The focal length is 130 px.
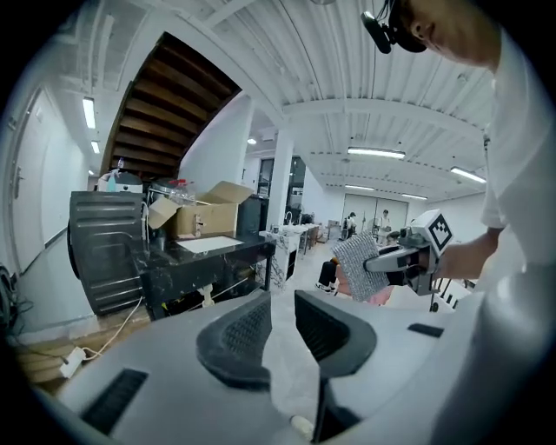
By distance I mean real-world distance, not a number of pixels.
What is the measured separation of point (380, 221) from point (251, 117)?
4655 millimetres

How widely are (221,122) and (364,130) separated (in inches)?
102.34

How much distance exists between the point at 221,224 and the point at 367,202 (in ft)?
16.746

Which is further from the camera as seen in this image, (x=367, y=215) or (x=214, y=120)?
(x=367, y=215)

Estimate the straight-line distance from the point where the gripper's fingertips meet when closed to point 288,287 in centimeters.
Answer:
202.0

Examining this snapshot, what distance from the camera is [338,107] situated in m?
1.426

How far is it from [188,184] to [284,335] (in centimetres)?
164.9

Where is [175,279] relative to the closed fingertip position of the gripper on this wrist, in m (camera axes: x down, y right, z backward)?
(0.171, -0.433, -0.321)

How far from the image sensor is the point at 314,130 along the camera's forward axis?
240.4cm

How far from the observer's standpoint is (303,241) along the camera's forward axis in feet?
11.295

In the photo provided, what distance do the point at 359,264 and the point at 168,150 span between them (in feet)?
9.412

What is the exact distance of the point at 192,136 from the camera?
5.677ft

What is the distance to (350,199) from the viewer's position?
460.6 cm

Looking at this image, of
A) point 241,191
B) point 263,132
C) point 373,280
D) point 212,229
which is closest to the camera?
point 373,280

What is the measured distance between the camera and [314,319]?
74 millimetres

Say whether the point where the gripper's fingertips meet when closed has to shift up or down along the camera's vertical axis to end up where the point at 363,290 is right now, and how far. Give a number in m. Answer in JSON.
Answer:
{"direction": "down", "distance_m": 0.075}

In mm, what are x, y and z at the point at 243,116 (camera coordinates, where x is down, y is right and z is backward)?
(-1518, -508, -1492)

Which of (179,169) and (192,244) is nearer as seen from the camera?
(192,244)

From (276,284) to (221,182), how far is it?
1599mm

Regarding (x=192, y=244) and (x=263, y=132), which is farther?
(x=263, y=132)

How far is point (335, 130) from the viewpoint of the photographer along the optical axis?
224.1 cm

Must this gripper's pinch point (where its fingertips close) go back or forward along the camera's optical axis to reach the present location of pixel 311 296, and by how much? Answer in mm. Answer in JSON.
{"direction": "back", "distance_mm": 19}

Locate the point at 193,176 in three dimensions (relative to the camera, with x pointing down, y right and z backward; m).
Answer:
(-0.849, -1.537, -2.008)

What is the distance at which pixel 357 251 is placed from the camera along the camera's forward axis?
0.222 meters

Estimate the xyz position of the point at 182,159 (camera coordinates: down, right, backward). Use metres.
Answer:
(-1.253, -1.880, -2.025)

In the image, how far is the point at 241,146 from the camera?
1521 mm

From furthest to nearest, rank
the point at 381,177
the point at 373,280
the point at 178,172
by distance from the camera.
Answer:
the point at 381,177 → the point at 178,172 → the point at 373,280
